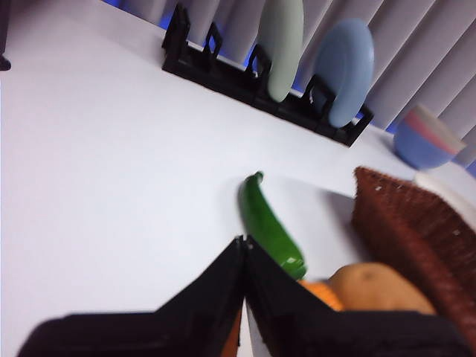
Operator: In the camera view, which side of the potato at x=379, y=291, left or right, faces away from the gripper?
A. left
B. right
Robot: B
Operator: If the image were flipped so that left becomes right, which side of the potato at x=379, y=291 would the cucumber at x=269, y=227 be on, left or right?
A. left
B. right
Robot: B
